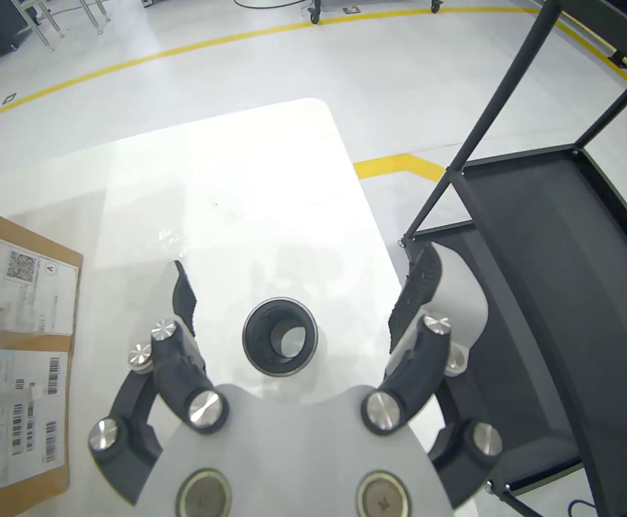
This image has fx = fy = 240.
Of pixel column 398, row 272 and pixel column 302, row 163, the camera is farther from pixel column 398, row 272.
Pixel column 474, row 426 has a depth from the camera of 0.062 meters.
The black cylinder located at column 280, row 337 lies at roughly 0.210 meters from the camera.
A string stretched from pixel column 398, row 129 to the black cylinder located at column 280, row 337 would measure 1.254 meters.
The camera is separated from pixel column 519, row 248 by 0.438 meters.
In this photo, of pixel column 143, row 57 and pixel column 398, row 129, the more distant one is pixel column 143, row 57.
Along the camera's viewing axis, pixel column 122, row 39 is 1.761 meters out.
